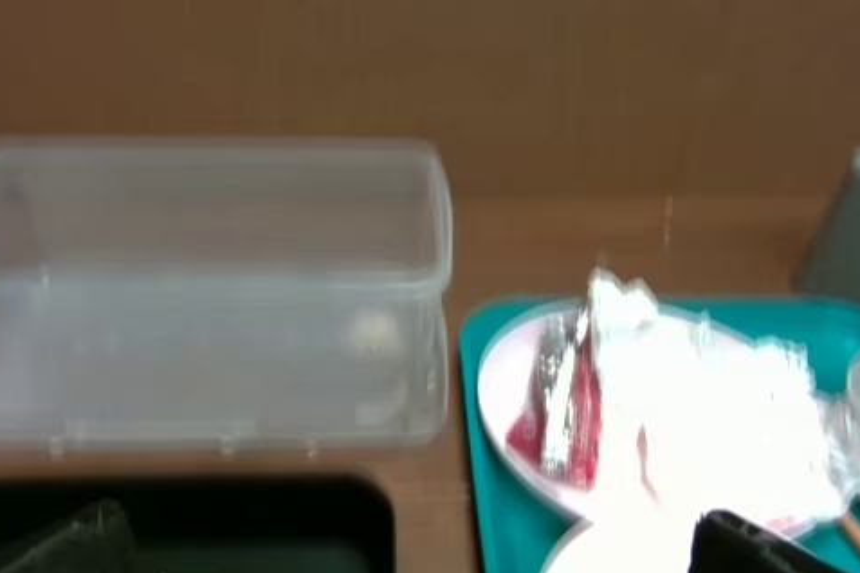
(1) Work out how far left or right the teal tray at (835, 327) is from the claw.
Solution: About 29 cm right, I think.
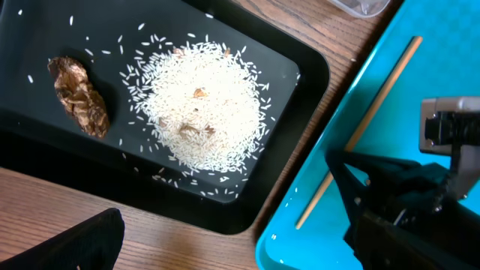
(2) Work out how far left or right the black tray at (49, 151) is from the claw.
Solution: About 17 cm left, I think.
